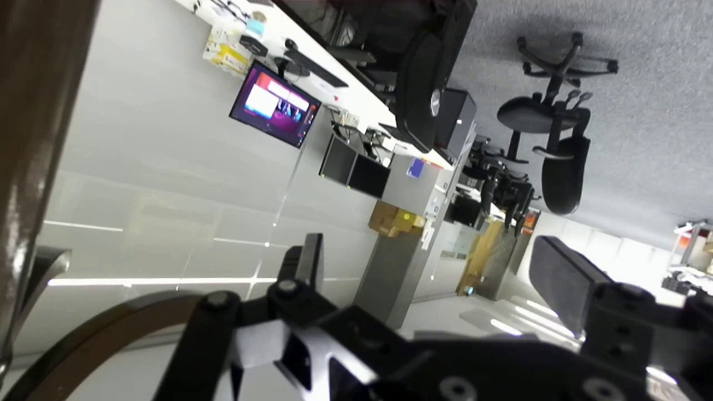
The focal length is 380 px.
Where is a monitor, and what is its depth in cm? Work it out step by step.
Position in the image: (276, 107)
Edge pixels: (264, 131), (287, 81)
Size in the image = √((287 - 264)² + (131 - 81)²) = 55 px
True size ≈ 35.0 cm
Depth = focal length × true size / size in the image = 380 × 35.0 / 55 = 241.8 cm
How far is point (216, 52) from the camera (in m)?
2.165
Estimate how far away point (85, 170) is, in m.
2.000
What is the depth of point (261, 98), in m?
2.297
